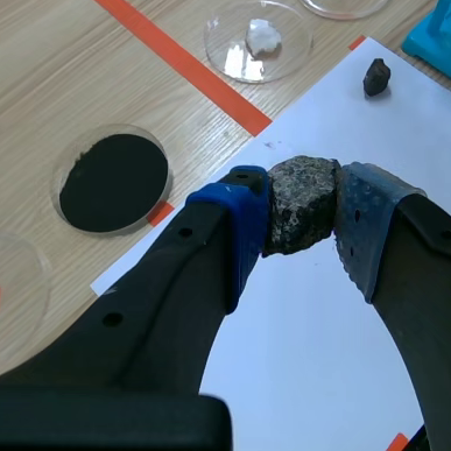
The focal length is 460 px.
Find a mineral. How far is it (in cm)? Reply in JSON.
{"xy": [298, 194], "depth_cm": 13.4}
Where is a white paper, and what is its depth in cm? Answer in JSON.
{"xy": [317, 347], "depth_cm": 28.6}
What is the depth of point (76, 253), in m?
0.319
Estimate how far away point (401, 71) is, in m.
0.372
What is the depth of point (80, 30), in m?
0.407
